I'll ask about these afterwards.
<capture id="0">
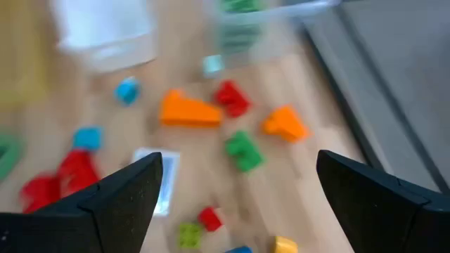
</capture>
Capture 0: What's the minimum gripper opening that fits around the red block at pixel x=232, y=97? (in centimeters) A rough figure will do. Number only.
4
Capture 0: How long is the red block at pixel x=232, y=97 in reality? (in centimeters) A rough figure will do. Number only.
6
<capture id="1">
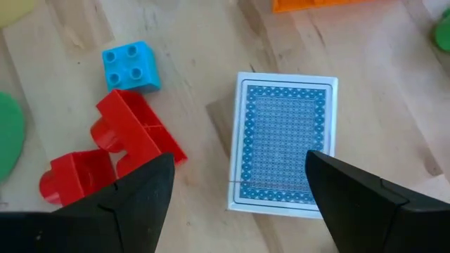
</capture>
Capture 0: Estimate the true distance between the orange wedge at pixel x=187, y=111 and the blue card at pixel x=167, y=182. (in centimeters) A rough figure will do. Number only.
11
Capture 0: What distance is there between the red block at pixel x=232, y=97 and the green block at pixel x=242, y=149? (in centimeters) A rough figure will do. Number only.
9
